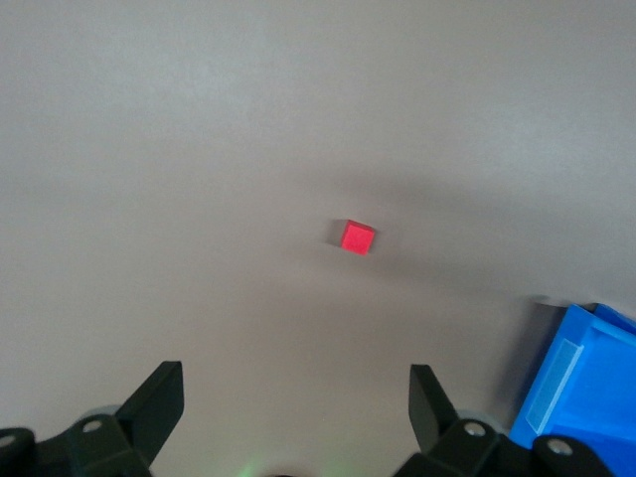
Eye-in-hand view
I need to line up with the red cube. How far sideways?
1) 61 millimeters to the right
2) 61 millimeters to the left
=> 1
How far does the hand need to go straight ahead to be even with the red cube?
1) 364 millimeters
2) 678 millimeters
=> 1
